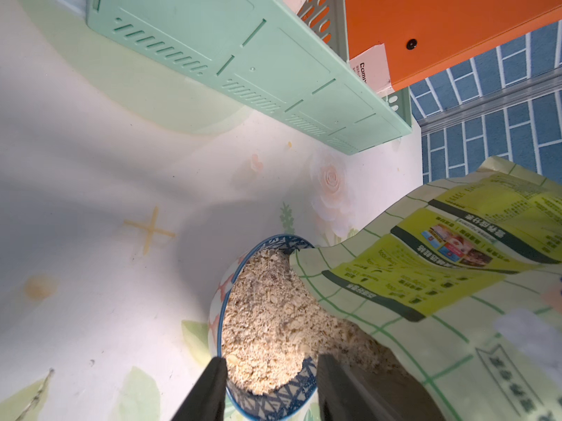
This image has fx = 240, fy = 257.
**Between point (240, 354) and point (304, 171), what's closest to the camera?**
point (240, 354)

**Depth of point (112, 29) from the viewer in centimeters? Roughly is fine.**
15

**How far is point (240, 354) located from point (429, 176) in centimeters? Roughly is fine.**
72

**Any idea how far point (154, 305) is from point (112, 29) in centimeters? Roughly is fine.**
17

